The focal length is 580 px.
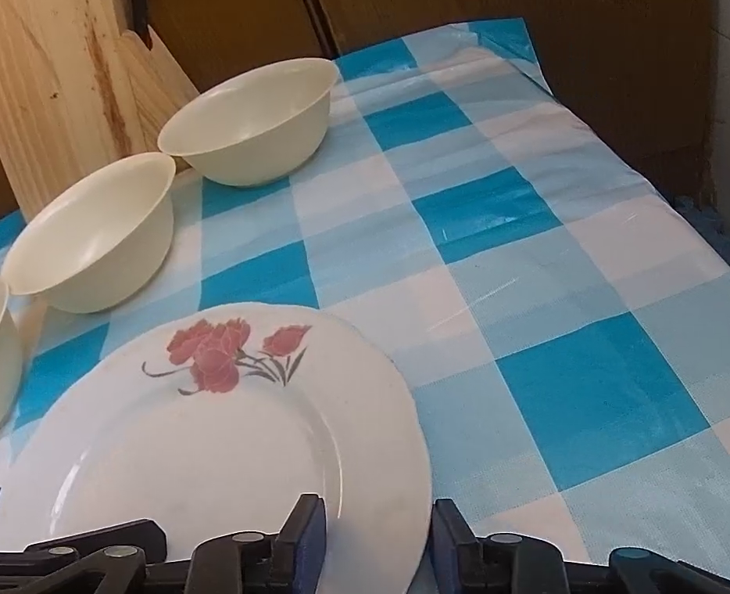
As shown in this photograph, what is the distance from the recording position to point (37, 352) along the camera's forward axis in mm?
291

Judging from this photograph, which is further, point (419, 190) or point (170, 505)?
point (419, 190)

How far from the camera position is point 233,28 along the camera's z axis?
0.415 metres

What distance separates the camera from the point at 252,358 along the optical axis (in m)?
0.193

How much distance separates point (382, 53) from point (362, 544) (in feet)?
1.277

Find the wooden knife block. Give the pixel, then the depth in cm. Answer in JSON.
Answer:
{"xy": [62, 52], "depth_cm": 32.1}

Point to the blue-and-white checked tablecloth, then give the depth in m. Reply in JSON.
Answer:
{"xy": [577, 334], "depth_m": 0.201}

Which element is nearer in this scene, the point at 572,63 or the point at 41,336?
the point at 41,336

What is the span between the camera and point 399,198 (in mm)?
290

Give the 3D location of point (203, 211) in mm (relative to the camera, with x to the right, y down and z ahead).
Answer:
(-96, -53, 340)

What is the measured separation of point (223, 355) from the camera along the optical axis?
20.0 cm

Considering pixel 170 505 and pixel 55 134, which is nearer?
pixel 170 505

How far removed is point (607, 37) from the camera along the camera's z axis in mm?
466

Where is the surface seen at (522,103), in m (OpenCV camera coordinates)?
(0.094, -0.120, 0.334)

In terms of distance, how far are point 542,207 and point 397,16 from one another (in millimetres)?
258

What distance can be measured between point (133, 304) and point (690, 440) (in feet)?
0.870

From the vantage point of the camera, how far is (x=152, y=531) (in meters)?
0.149

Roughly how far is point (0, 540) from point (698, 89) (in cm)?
67.0

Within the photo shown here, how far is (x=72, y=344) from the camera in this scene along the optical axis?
0.936 ft
